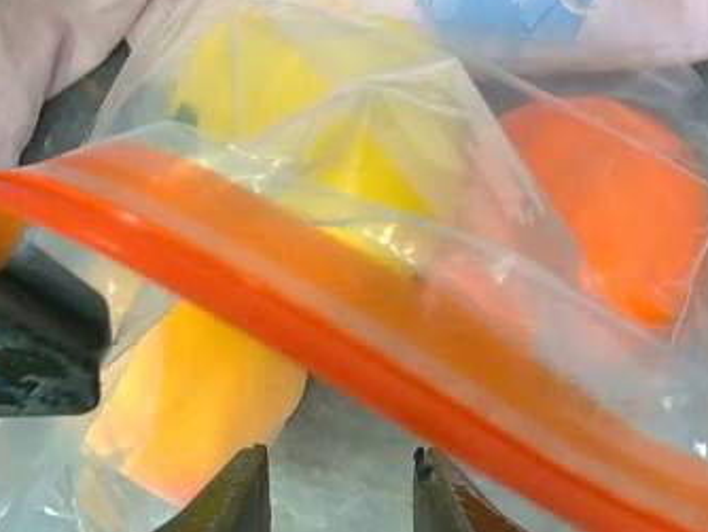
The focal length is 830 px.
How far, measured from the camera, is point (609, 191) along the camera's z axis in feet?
0.720

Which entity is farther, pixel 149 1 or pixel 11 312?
pixel 149 1

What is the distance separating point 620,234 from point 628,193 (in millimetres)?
12

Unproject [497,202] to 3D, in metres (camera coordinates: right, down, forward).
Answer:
(0.036, -0.016, 0.213)

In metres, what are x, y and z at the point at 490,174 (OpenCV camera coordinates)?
(0.035, -0.023, 0.214)

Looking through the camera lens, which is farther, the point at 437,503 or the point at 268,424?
the point at 268,424

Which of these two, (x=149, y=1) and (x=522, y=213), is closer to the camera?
(x=522, y=213)

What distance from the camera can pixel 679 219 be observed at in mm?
226

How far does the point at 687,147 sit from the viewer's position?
26.7 cm

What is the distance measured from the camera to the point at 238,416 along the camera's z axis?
0.235 metres

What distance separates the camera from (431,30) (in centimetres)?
29.0

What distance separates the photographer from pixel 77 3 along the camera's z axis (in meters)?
0.293

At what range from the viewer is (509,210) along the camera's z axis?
21.3 cm

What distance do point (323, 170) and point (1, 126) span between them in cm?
17.5

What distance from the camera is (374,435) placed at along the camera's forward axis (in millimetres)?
288

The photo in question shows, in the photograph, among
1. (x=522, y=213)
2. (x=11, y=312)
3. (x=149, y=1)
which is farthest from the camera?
(x=149, y=1)

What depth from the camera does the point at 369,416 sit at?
11.41 inches

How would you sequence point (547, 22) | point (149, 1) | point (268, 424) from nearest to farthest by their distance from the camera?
point (268, 424) → point (547, 22) → point (149, 1)

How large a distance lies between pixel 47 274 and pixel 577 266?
147 mm

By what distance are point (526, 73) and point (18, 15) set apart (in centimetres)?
17.1

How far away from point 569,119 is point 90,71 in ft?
0.631

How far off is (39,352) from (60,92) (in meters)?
0.260

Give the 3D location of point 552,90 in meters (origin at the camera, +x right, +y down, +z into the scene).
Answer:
(0.066, -0.057, 0.283)
